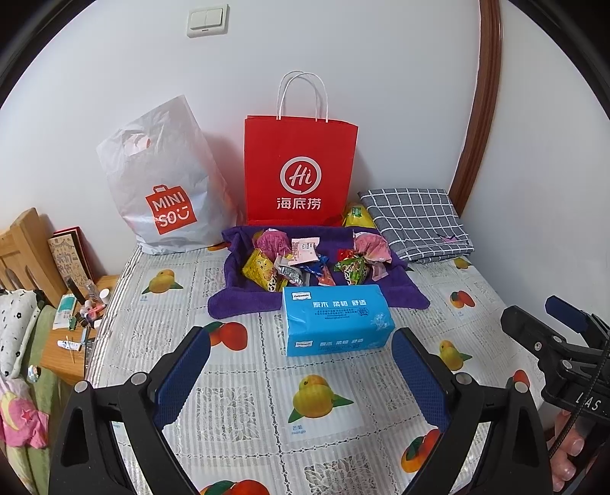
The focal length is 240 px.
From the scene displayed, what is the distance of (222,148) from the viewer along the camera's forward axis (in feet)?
1.554

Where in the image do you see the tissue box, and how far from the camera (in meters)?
[336,320], 0.300 meters

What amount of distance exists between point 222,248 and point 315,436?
406 mm

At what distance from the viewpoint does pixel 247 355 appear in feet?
1.012

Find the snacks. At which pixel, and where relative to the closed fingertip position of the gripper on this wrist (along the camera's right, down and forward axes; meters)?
(305, 263), offset (0.009, -0.037, 0.277)

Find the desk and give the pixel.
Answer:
(236, 404)

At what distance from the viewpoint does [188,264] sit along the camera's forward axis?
0.442 meters

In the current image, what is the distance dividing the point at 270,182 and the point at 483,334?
0.536 metres

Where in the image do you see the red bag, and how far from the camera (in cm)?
[299, 168], 43.9 cm

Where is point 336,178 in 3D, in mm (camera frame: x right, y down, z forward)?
(75, -182, 466)

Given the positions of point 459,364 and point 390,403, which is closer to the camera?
point 390,403

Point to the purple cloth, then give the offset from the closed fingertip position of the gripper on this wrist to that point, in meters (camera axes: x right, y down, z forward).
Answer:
[244, 301], offset (-0.086, 0.022, 0.221)

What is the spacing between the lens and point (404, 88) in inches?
16.99

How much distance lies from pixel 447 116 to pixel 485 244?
426 millimetres

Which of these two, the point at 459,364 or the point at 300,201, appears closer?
the point at 459,364

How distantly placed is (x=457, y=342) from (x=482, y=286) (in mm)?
235

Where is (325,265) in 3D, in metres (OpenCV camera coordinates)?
(0.048, 0.001, 0.444)

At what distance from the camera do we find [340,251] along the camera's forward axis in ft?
1.628

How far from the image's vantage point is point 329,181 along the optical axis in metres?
0.469

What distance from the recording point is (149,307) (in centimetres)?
34.6

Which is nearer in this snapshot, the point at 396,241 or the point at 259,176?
the point at 259,176

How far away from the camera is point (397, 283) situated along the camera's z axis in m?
0.425
